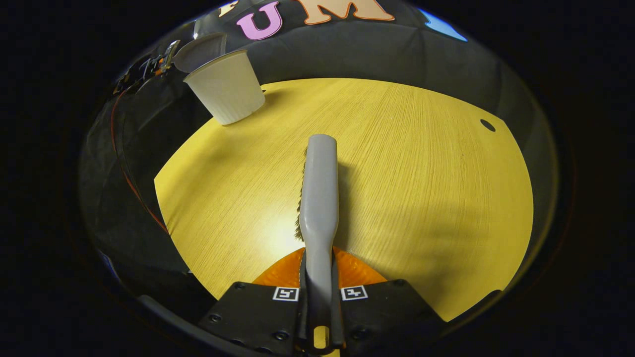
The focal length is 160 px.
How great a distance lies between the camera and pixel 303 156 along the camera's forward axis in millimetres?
223

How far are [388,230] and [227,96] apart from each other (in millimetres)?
410

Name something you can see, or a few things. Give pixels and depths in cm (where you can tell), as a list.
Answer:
- garbage bin [225, 89]
- yellow desktop [407, 178]: 17.1 cm
- red cable [130, 183]
- grey small broom [320, 188]
- tipped dustpan [198, 49]

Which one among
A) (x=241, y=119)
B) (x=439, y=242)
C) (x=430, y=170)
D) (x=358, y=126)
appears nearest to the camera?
(x=439, y=242)

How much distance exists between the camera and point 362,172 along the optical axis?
18.9cm

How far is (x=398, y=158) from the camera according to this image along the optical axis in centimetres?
18.9

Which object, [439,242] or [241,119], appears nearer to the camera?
[439,242]

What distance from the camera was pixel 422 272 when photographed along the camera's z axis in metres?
0.108

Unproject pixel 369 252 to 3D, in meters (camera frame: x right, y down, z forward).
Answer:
(0.051, 0.078, 0.136)

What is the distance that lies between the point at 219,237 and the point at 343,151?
0.220 m

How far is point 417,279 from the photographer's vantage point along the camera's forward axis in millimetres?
106

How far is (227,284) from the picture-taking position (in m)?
0.135

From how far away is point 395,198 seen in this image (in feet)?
0.532

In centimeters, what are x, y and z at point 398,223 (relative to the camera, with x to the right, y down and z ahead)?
(8.3, 4.9, 14.6)

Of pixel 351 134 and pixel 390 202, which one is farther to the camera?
pixel 351 134

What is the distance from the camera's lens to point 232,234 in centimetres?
17.6

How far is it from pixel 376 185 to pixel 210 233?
24.1 centimetres
